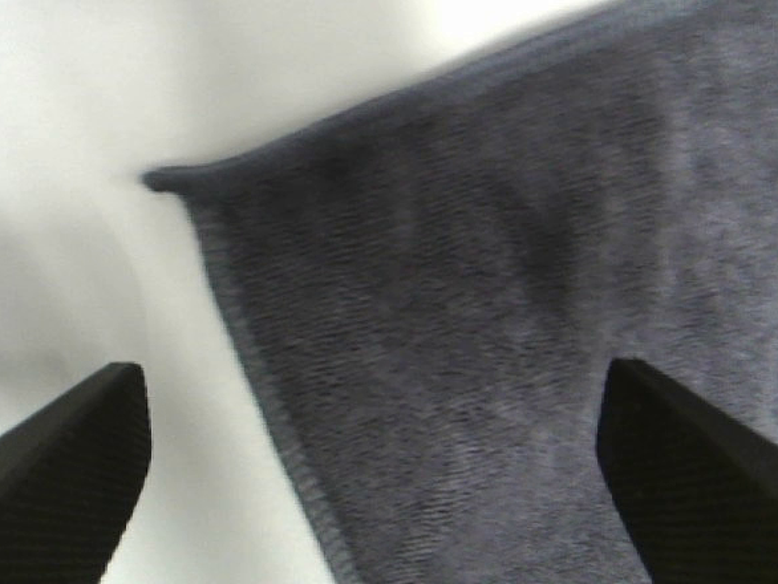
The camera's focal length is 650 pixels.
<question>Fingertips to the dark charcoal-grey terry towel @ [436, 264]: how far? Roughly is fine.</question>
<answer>0.04 metres</answer>
